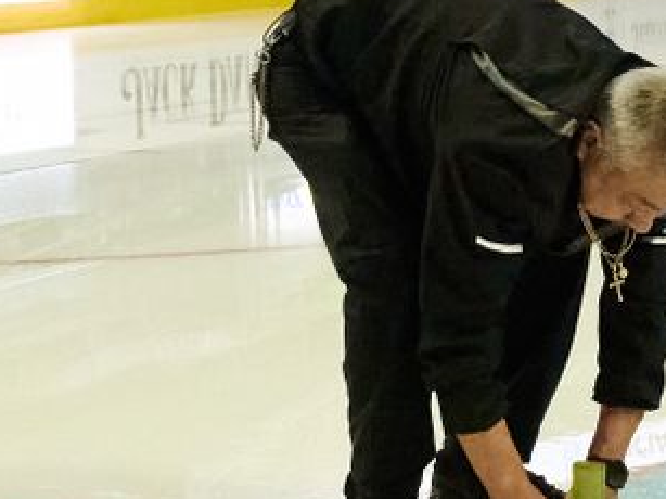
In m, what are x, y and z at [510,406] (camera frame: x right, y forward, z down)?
(0.26, 3.58, 0.23)

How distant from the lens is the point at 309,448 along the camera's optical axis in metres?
4.34

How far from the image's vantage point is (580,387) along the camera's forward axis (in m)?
4.88

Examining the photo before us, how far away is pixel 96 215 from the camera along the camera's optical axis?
761 centimetres

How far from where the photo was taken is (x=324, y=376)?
5015 millimetres

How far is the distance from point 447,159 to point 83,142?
6892 millimetres

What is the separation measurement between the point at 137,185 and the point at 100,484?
4313 mm

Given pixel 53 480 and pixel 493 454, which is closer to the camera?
pixel 493 454

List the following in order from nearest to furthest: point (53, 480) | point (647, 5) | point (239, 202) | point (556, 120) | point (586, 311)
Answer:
point (556, 120)
point (53, 480)
point (586, 311)
point (239, 202)
point (647, 5)

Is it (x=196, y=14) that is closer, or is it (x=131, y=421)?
(x=131, y=421)

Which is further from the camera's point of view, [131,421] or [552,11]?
[131,421]

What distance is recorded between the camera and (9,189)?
8.28 meters

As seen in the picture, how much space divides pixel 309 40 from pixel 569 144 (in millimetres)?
517

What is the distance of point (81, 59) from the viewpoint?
14.2 metres

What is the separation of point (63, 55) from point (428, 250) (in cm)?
1171

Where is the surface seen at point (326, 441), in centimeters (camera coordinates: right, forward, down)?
(-1, 439, 35)

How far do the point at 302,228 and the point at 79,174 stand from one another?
1693 mm

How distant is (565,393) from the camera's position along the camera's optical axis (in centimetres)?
480

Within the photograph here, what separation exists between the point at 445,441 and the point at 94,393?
127 cm

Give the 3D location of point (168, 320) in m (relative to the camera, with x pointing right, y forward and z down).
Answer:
(-0.39, 5.70, 0.17)

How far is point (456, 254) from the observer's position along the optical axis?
3043 millimetres

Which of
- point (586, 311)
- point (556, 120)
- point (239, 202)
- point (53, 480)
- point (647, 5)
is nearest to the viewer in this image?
point (556, 120)

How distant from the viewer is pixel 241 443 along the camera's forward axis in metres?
4.37
